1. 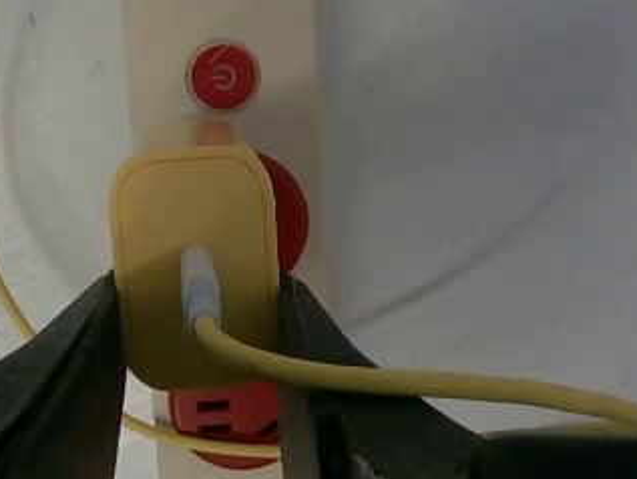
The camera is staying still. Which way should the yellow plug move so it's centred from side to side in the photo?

right

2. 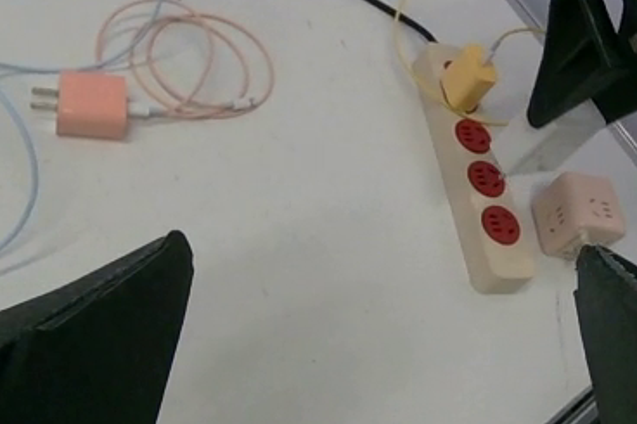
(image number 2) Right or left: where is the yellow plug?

right

